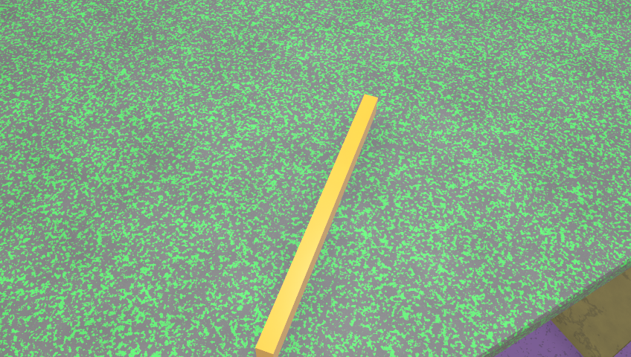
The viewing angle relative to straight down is 38 deg.
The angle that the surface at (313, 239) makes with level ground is 0 deg.
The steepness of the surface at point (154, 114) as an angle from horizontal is 0 deg.
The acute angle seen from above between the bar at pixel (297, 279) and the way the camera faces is 17 deg.
